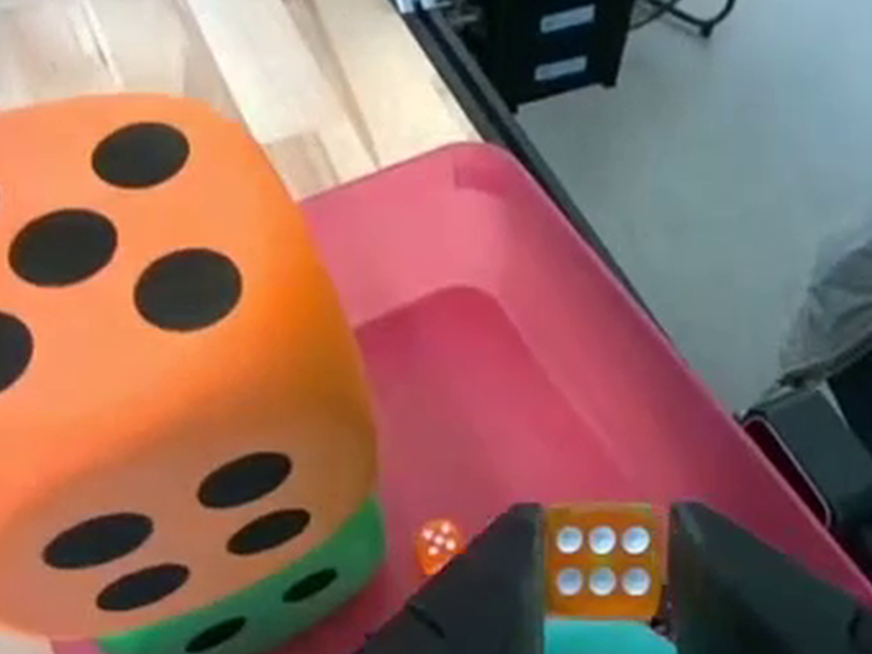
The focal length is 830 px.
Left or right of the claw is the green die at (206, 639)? left
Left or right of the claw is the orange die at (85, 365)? left
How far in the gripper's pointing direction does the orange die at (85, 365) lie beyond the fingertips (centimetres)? about 2.2 cm
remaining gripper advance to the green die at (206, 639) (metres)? about 0.088 m
